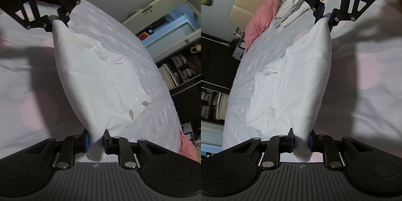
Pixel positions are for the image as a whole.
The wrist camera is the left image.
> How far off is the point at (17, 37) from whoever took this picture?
Close to 7.4 inches.
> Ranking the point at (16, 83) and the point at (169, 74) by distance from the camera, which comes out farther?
the point at (169, 74)
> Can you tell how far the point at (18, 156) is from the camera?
2.0 inches or so.
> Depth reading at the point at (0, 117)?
The depth is 4.9 inches.
